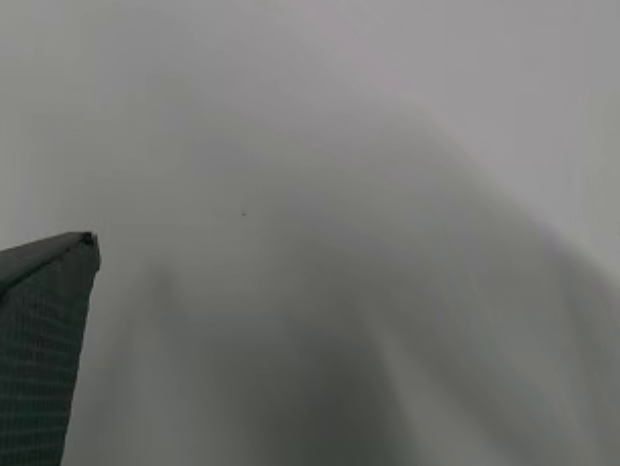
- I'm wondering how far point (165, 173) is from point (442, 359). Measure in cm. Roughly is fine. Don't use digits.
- six centimetres
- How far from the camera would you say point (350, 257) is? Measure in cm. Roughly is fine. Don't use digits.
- fourteen centimetres
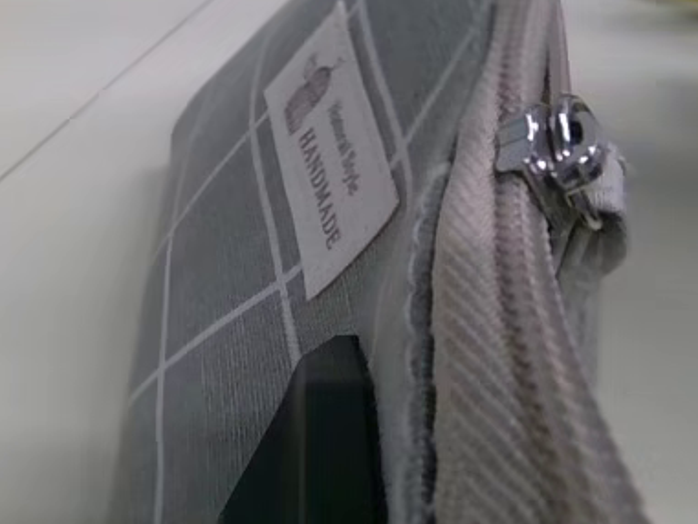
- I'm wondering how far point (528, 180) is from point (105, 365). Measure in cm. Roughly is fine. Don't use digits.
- fourteen centimetres
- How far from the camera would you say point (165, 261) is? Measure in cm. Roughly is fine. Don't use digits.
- eighteen centimetres
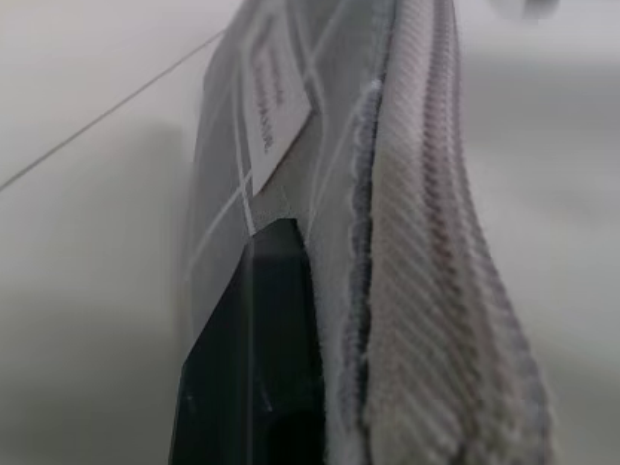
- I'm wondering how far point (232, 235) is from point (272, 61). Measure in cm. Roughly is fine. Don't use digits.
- four centimetres
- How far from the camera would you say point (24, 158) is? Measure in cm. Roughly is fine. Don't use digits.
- twenty-five centimetres
